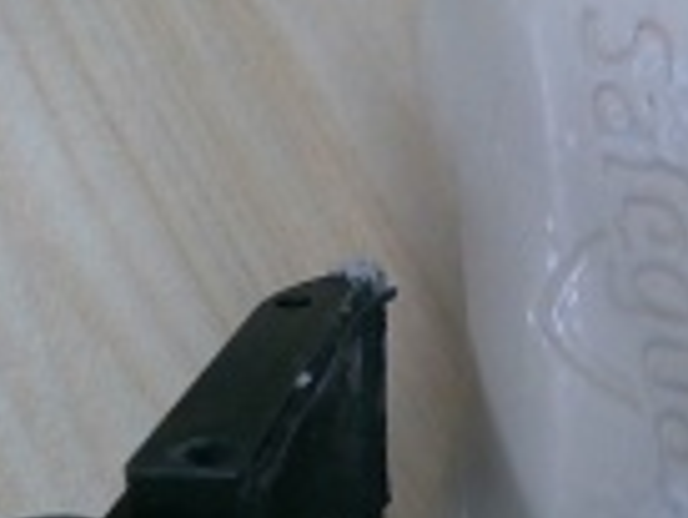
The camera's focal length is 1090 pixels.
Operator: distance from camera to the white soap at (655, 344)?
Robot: 0.096 meters.
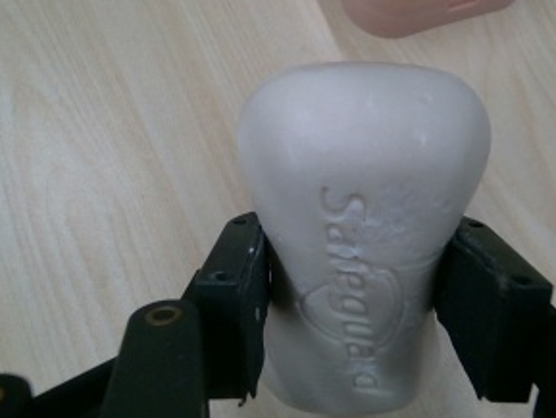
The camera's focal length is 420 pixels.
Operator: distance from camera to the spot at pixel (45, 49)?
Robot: 0.174 meters.
